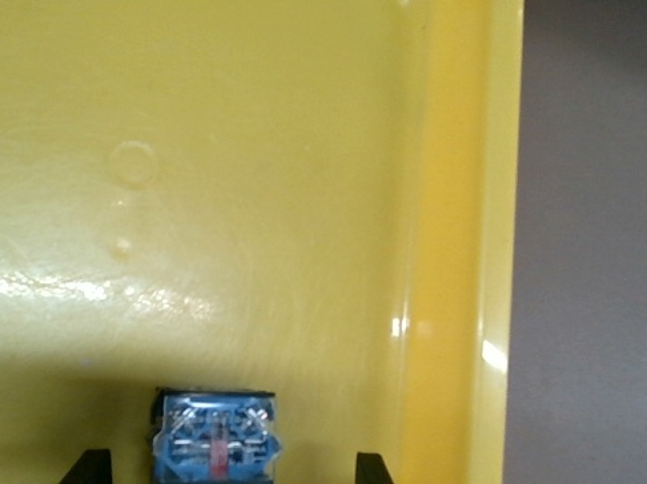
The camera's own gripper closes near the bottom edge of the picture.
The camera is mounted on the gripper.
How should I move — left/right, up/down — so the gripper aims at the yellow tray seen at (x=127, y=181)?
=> left 1 in / up 4 in
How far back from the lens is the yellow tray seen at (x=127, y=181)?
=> 7 in
